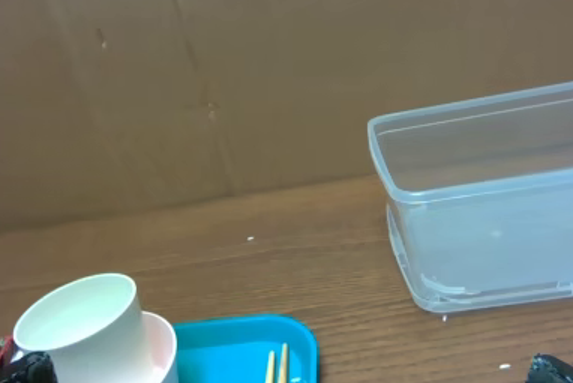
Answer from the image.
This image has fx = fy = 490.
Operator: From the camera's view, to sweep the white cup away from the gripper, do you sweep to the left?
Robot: yes
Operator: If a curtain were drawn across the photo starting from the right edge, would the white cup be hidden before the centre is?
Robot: no
